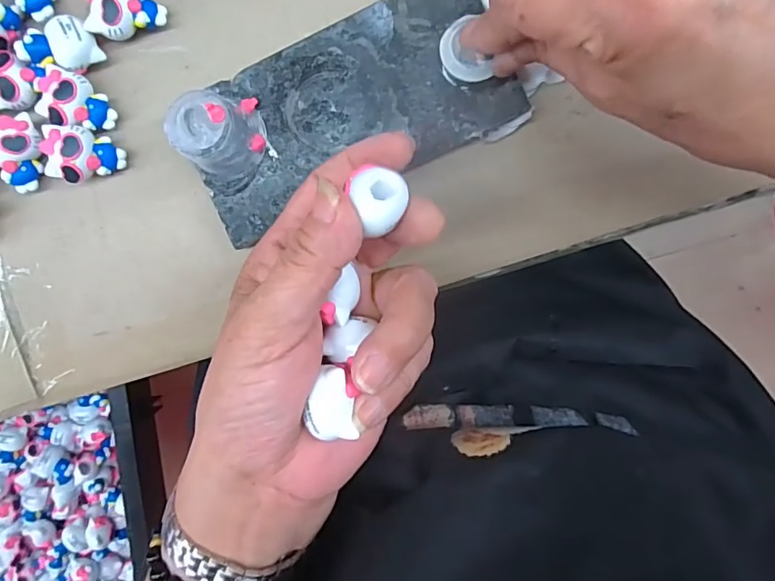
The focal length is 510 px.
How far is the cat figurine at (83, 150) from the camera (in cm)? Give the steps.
Opposite edges: (41, 153), (127, 157)
Physical size ≈ 4.1 cm
Apparent size = sqrt((127 - 41)^2 + (157 - 153)^2) = 86 px
Depth = focal length * physical size / apparent size = 510 * 4.1 / 86 = 24.3 cm
